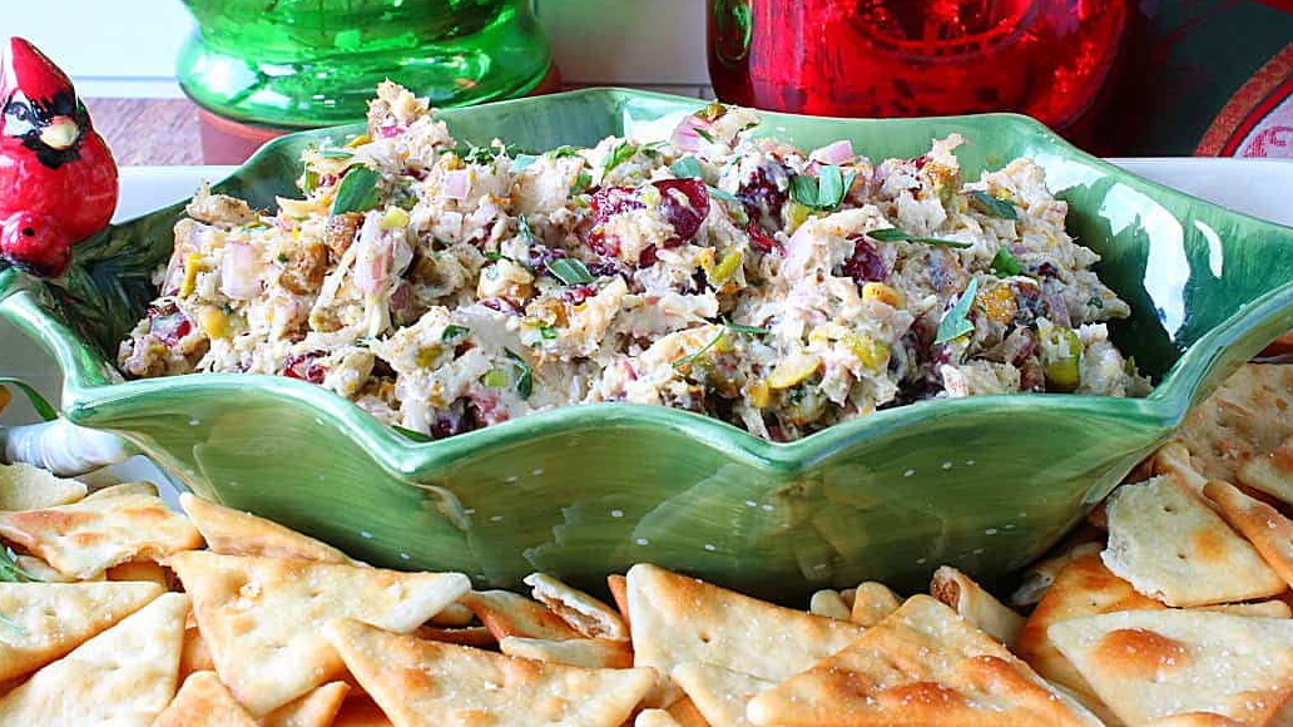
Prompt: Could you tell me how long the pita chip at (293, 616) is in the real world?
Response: 2.0 inches

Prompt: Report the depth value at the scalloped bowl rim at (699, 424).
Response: 17.4 inches

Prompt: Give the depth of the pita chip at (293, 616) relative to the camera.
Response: 18.2 inches

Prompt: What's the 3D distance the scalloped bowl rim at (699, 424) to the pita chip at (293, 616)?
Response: 3.5 inches

